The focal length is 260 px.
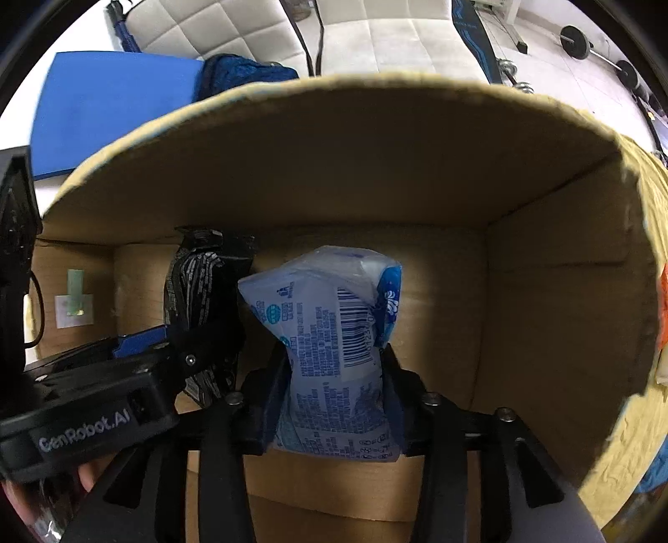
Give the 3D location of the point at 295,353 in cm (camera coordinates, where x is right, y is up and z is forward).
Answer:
(-1.4, -2.7, 9.6)

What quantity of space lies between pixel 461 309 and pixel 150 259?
0.233 m

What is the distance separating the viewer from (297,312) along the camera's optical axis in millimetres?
97

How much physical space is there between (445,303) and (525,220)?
6.6 cm

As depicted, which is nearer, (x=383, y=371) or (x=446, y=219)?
(x=383, y=371)

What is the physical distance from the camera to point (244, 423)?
6.8 centimetres

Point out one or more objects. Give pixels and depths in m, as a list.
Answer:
- pale blue packet (334,347): 0.093 m
- cardboard box (543,293): 0.069 m

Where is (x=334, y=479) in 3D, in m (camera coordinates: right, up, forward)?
(0.002, -0.149, 0.153)

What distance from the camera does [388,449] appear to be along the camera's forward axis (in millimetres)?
91

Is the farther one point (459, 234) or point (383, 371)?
point (459, 234)

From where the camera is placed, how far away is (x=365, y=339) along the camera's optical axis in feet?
0.308

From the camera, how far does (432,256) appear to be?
0.434 feet

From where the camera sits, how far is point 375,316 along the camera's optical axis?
0.314 feet

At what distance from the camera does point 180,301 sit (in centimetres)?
11.9

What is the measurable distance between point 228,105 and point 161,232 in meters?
0.145

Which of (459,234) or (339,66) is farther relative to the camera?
(339,66)

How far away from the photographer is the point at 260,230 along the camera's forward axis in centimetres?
15.3

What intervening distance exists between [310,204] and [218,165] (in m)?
0.048
